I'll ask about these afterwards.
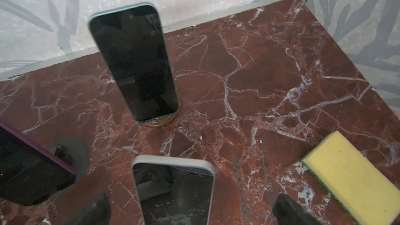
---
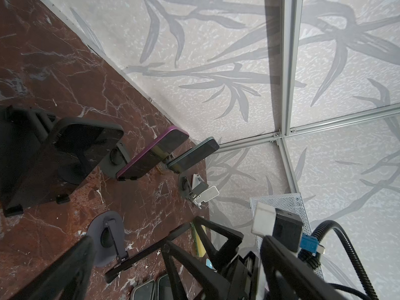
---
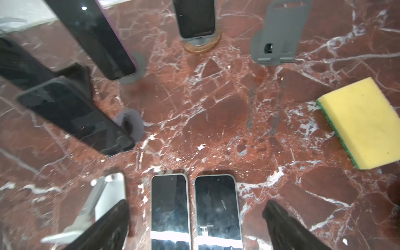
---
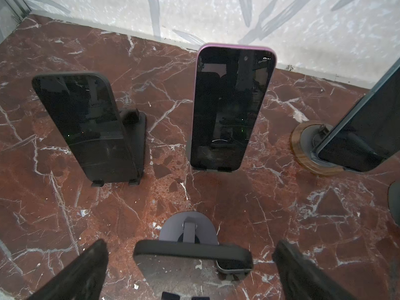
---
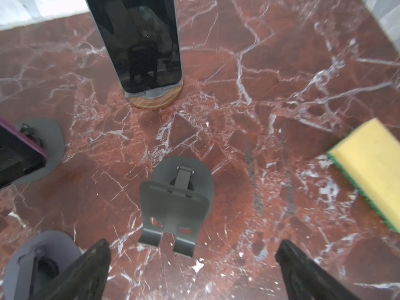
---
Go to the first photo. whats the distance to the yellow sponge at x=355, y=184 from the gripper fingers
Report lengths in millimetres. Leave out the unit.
283
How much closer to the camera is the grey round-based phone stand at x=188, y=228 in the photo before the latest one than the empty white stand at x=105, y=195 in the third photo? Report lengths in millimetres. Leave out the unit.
48
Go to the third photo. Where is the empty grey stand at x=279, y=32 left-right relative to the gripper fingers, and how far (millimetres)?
right: 140
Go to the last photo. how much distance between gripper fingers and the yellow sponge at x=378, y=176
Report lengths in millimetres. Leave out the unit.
252
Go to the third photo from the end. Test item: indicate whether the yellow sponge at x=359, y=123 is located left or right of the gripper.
right
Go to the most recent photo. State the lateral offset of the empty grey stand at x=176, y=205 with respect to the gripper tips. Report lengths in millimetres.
left: 11
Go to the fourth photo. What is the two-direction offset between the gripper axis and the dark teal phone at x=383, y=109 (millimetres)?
right: 204, up: 45
